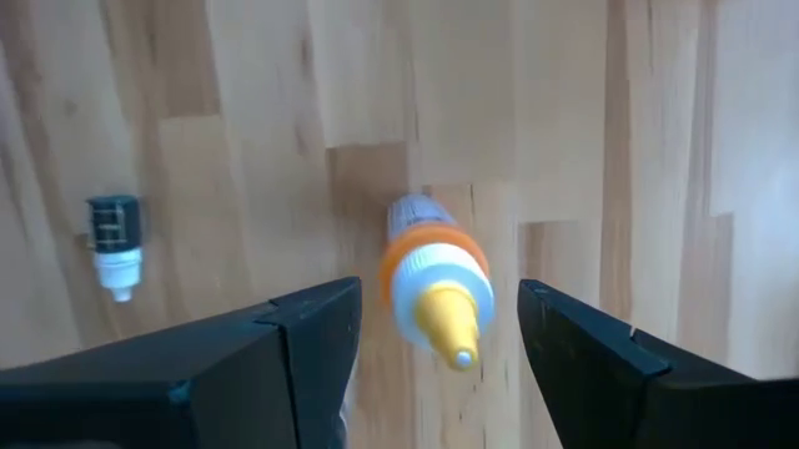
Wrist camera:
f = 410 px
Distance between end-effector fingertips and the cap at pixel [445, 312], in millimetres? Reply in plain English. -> The Euclidean distance from the gripper fingertips to the cap at pixel [445, 312] is 13 mm.
